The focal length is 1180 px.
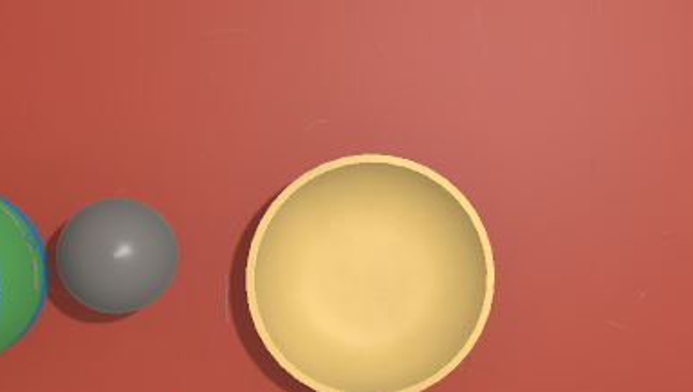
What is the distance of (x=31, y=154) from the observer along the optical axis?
469mm

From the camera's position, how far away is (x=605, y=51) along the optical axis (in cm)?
48.5

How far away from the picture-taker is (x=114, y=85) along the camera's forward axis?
1.546ft

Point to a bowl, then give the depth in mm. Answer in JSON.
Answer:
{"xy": [370, 279], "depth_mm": 474}

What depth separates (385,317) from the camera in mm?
474

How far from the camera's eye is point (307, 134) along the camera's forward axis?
1.563 ft

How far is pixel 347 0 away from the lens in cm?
47.8

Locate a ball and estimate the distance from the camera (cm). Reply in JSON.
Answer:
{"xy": [116, 255], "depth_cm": 42.9}
